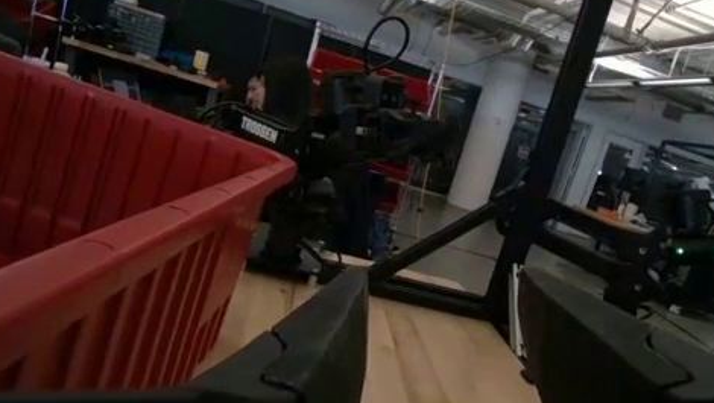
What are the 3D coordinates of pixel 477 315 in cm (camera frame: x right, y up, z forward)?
(20.9, -19.6, 82.8)

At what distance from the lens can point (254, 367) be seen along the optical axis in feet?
0.21

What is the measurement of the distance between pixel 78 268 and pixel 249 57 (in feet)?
17.65

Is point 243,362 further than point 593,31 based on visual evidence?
No

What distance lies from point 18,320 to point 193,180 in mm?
416

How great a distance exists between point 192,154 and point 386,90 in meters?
0.28

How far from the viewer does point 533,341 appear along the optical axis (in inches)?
3.66

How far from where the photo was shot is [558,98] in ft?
2.42

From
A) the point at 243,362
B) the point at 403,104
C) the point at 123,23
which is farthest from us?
the point at 123,23

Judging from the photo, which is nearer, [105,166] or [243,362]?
[243,362]

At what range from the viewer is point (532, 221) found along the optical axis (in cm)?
78.7

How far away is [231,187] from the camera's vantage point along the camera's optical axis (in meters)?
0.32

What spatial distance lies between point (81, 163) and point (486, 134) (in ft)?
18.59

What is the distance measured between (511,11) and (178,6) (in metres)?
3.55

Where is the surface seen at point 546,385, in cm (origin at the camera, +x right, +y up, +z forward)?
(3.5, -3.4, 8.8)

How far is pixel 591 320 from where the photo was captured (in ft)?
0.24

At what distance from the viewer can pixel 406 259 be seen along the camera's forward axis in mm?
788

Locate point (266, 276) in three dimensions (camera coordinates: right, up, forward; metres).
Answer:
(-0.130, -0.109, 0.734)

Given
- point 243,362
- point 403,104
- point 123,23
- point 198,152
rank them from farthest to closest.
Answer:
point 123,23
point 403,104
point 198,152
point 243,362

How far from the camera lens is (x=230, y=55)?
5197 millimetres

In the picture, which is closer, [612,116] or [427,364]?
[427,364]

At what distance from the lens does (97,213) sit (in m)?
0.53

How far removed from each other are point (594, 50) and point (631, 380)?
30.32 inches
